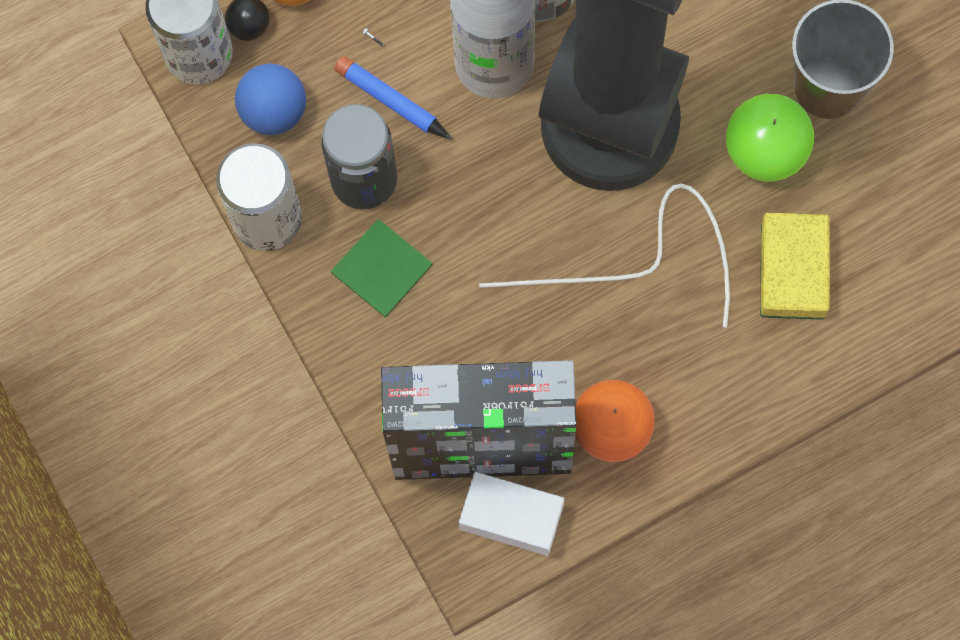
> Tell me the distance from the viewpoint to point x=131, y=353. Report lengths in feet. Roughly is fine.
10 ft
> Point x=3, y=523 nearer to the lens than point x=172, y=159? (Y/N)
Y
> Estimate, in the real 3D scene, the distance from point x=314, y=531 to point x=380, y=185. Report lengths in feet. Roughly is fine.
3 ft
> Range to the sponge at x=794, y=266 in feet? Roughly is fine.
7 ft
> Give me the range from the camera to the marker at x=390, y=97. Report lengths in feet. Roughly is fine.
7 ft
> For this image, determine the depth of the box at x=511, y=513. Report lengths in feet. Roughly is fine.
7 ft
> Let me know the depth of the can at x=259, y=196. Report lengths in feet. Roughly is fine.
7 ft
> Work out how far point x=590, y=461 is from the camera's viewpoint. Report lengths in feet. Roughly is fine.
7 ft
